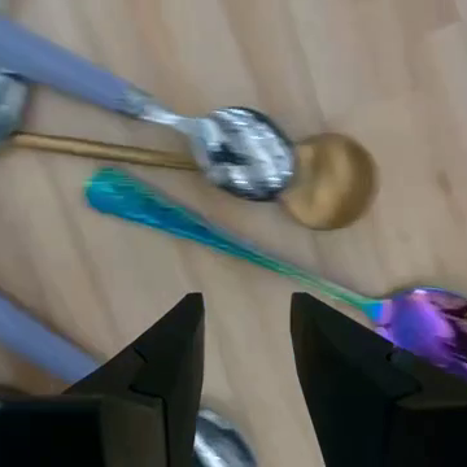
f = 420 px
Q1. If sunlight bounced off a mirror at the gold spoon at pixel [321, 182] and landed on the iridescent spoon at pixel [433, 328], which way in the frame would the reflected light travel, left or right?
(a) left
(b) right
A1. (b) right

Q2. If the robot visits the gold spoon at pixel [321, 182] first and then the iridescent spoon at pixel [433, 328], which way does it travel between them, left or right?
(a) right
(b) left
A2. (a) right

